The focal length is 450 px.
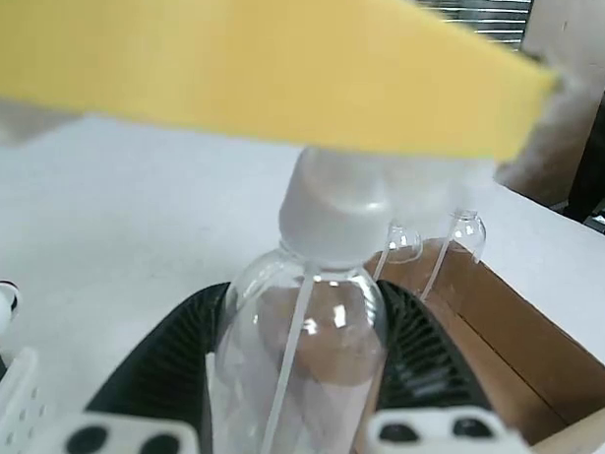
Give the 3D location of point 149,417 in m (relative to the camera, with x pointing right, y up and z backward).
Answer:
(-0.027, -0.034, -0.080)

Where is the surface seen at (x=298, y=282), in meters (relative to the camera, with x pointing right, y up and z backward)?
(-0.001, -0.013, -0.108)

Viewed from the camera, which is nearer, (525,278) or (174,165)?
(525,278)

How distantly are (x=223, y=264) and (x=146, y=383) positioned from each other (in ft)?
0.987

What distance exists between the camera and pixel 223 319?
0.115 m

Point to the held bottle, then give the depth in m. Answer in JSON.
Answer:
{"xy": [299, 363], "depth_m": 0.110}

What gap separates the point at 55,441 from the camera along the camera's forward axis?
0.070m

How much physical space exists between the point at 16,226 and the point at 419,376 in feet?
1.410

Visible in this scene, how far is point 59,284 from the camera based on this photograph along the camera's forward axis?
1.153 ft

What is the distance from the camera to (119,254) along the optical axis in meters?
0.387

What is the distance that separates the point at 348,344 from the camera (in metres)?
0.110

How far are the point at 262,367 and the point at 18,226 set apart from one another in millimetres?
390

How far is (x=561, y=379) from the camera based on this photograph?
0.280 meters

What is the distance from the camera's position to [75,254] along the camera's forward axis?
1.253ft

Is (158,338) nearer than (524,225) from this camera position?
Yes

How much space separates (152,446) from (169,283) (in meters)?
0.304

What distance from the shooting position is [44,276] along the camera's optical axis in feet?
1.172

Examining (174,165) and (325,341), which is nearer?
(325,341)
